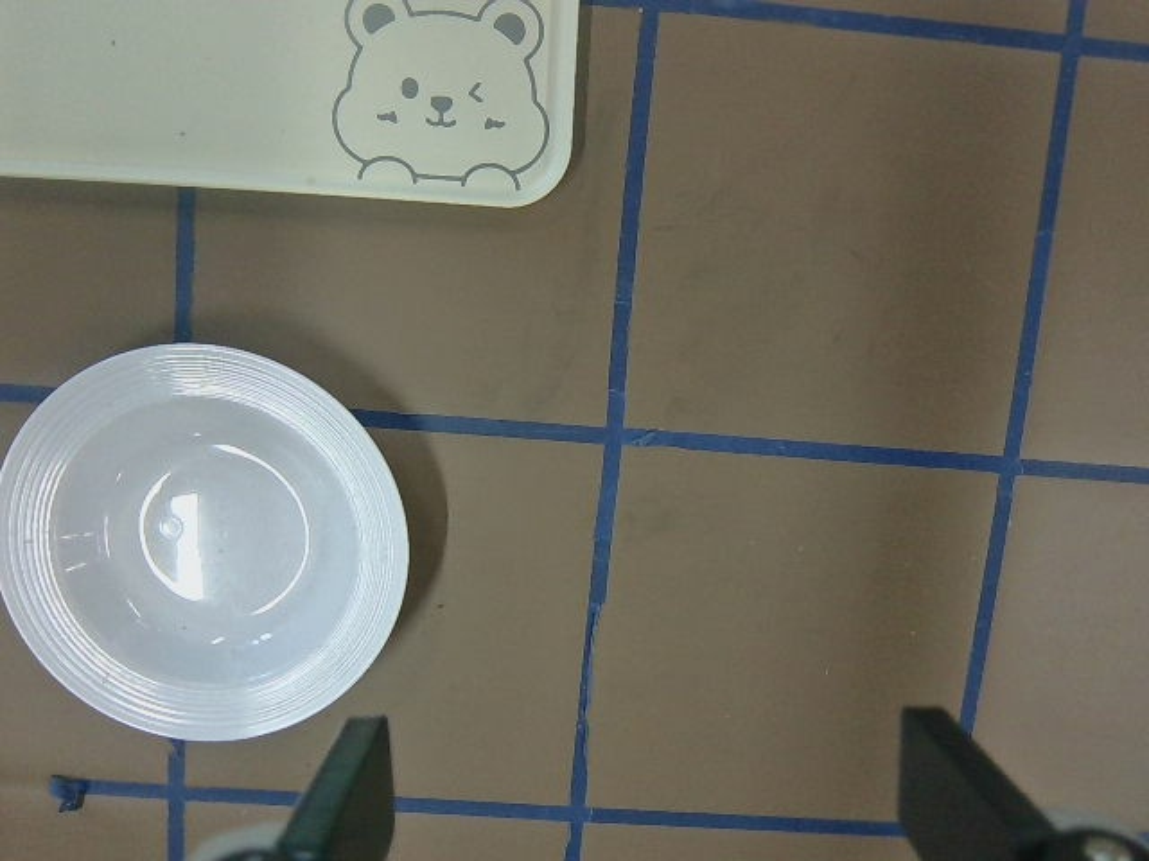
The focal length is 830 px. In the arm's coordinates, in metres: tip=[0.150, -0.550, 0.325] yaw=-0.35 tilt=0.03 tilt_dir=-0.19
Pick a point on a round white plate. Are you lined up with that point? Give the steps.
Round white plate: at (205, 528)
Where the gripper would land: (585, 480)
Offset right in the picture ≈ -0.220 m
Offset up in the picture ≈ -0.023 m
Picture right, in the arm's axes = (cos(yaw), sin(yaw)) = (cos(-0.35), sin(-0.35)) = (0.939, -0.343)
Picture up, in the arm's axes = (-sin(yaw), cos(yaw)) = (0.343, 0.939)
Move = offset right × picture right + offset up × picture up = -0.220 × (0.939, -0.343) + (-0.023) × (0.343, 0.939) = (-0.214, 0.054) m
Goal = tip + move = (0.150, -0.550) + (-0.214, 0.054) = (-0.064, -0.496) m
Distance to move = √((-0.214)² + 0.054²) = 0.221 m
Lined up (within 0.02 m)? 0.221 ≥ 0.02, so no
